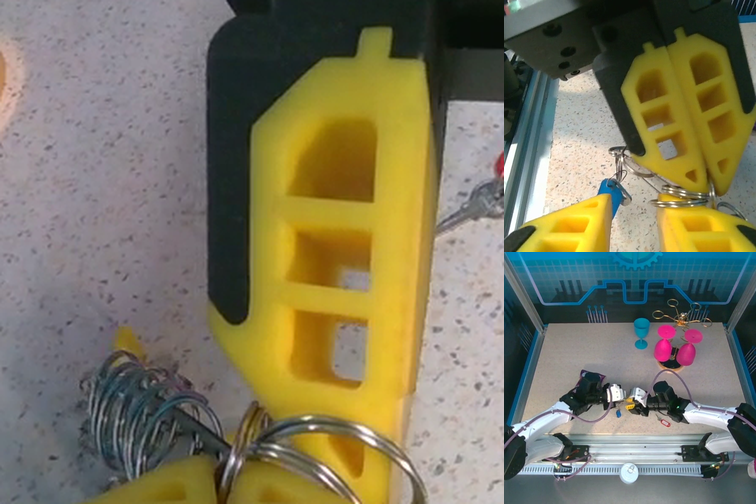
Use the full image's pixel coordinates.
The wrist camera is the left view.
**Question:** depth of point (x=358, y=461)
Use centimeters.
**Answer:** 8.8

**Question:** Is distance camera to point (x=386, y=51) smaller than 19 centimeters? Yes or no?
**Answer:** yes

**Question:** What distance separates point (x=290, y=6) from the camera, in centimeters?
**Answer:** 8.0

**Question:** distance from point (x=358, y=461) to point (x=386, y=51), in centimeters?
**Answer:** 5.2

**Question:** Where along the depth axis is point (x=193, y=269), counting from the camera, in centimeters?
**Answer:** 28.7

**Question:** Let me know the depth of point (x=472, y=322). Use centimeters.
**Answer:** 24.5

